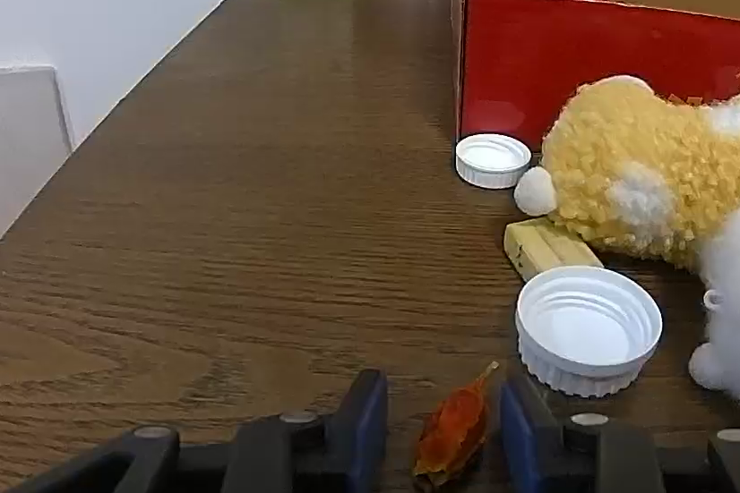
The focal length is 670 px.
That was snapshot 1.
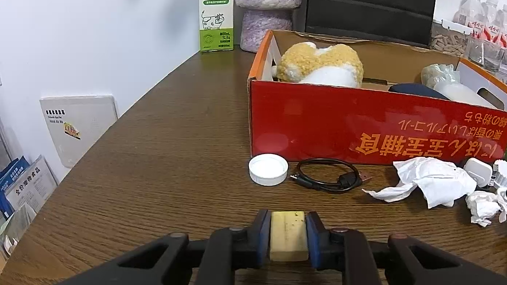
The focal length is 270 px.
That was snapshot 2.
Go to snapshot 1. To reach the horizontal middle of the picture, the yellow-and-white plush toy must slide left.
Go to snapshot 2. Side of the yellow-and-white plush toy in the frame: right.
